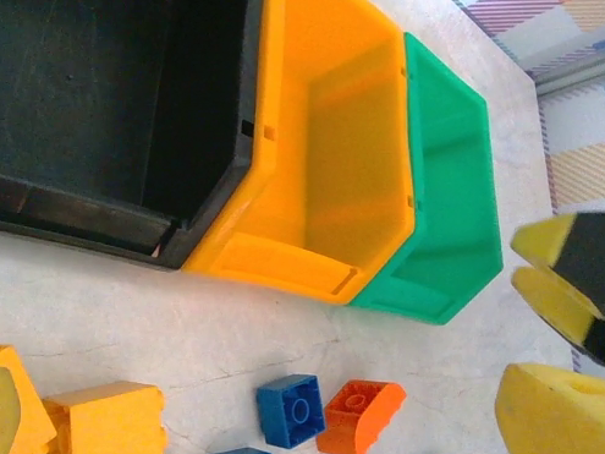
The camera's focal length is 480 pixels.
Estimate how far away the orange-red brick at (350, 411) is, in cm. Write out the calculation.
Actual size: about 3.6 cm
Edges: (333, 399), (380, 433)
Size in the image = sqrt((380 - 333)^2 + (433 - 399)^2) = 58 px
Distance from the camera = focal length * actual size / size in the image = 480 * 3.6 / 58 = 29.8 cm
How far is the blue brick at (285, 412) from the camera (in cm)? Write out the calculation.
Actual size: about 3.8 cm
Edges: (259, 418), (323, 405)
Size in the image = sqrt((323 - 259)^2 + (418 - 405)^2) = 65 px
Distance from the camera = focal length * actual size / size in the image = 480 * 3.8 / 65 = 28.1 cm
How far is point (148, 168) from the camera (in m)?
0.258
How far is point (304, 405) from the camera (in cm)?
27.4
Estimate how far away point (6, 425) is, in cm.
9.0
